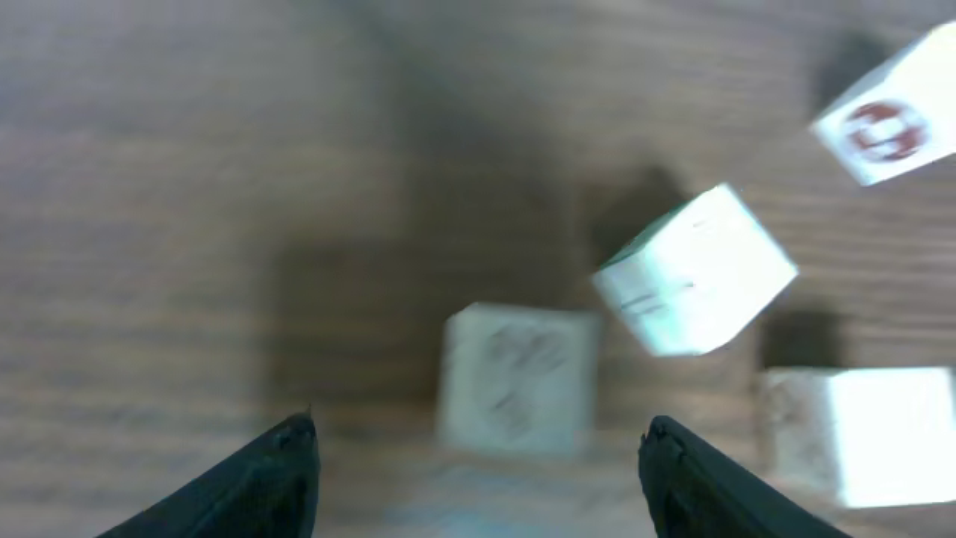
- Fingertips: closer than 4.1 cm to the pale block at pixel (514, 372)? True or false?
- true
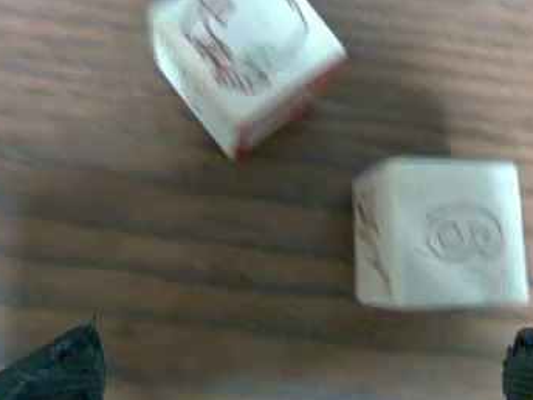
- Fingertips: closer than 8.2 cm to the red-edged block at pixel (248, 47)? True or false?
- true
